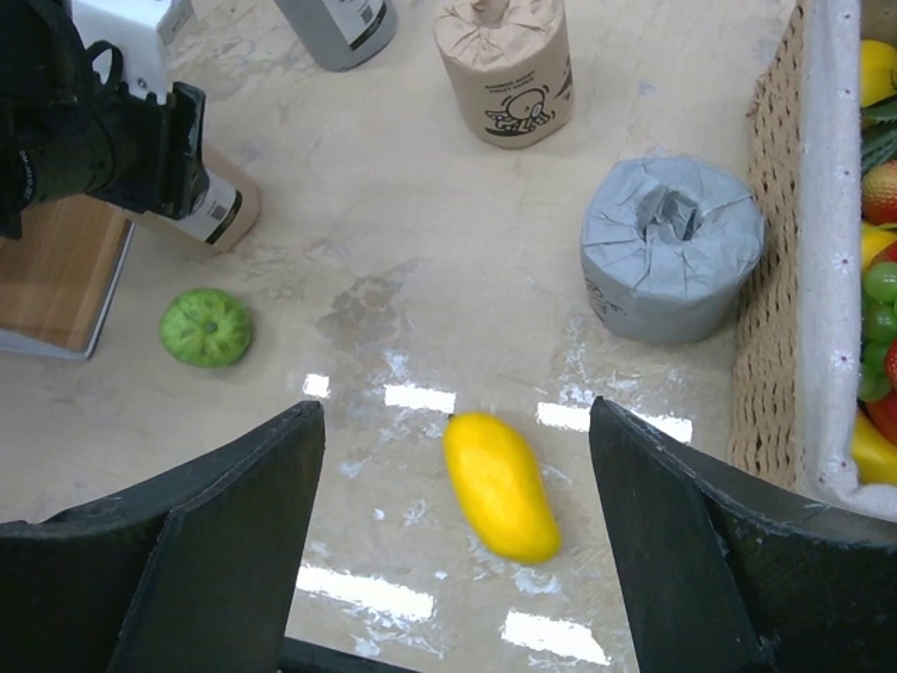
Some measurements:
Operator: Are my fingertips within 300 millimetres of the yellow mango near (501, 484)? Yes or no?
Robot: yes
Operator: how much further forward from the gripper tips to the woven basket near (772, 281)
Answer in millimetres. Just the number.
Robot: 176
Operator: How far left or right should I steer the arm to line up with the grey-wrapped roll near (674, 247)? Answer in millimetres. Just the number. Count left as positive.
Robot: -133
